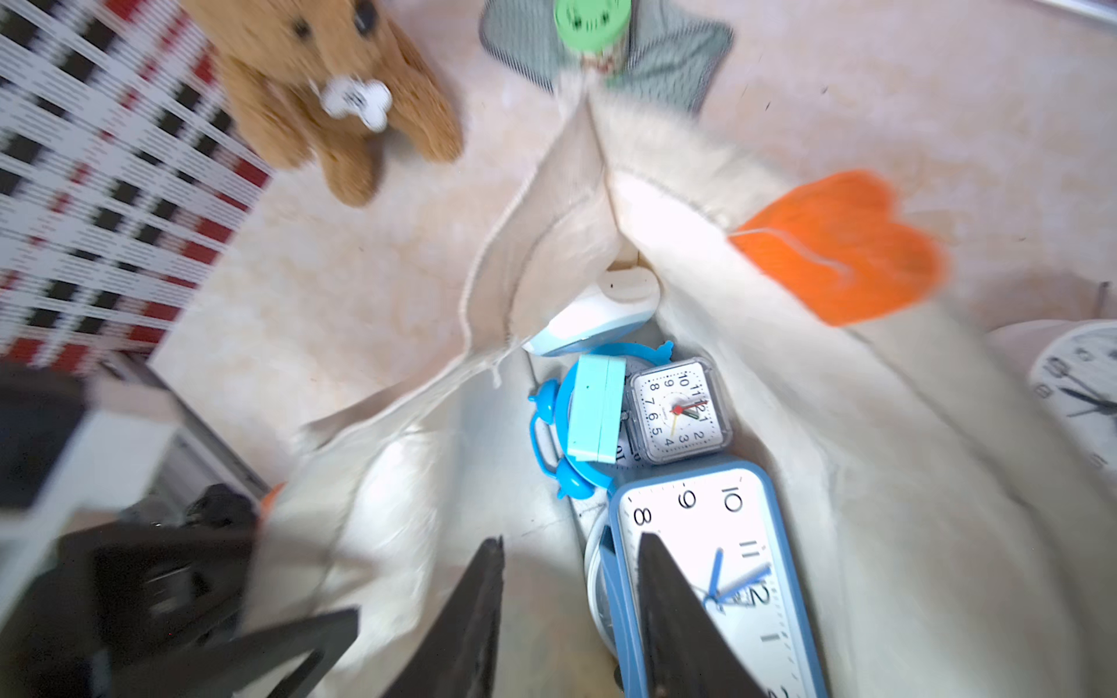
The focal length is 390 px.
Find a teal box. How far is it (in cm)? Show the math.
Position in the image: (599, 388)
Opposite edges: (571, 405), (621, 411)
Apparent size = √((621 − 571)² + (411 − 405)²) = 50 px
Real size ≈ 3.1 cm
Distance = focal length × real size ÷ apparent size = 390 × 3.1 ÷ 50 = 24.2 cm
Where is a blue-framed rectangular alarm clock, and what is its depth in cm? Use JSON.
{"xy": [704, 502], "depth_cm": 24.0}
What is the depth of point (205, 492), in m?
0.382
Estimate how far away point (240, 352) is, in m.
0.408
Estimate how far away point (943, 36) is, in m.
0.341
